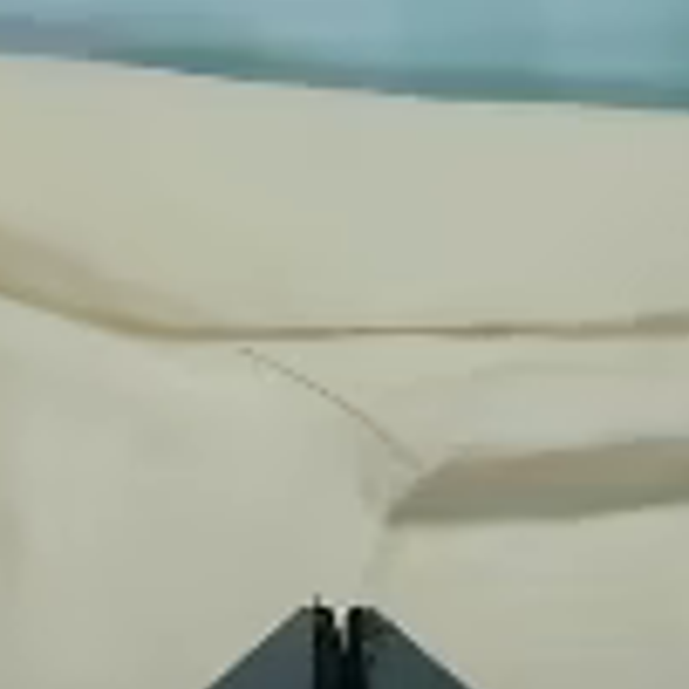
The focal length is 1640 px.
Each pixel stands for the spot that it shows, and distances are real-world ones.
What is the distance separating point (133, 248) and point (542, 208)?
10.7 cm

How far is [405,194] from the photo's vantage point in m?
0.380

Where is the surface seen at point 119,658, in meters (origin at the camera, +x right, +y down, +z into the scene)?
(-0.046, 0.065, 0.335)

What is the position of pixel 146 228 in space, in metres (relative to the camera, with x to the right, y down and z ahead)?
(-0.042, -0.024, 0.348)

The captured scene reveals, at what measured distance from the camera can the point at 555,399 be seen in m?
0.392

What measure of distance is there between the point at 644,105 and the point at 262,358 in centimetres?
12.7

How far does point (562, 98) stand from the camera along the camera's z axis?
404 millimetres

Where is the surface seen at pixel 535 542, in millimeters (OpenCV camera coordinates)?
(46, 48, 391)

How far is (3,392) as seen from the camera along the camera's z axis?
12.97 inches

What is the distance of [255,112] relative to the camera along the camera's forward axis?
36.2 centimetres

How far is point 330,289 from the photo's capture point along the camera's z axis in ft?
1.207

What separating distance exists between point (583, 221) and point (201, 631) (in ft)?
0.459

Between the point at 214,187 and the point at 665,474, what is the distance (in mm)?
139

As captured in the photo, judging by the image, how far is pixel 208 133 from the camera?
0.357 meters

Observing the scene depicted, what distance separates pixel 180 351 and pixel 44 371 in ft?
0.100

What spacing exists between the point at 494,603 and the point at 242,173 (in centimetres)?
11.6

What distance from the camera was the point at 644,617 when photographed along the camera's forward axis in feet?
1.321

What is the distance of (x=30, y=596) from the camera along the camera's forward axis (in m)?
0.328
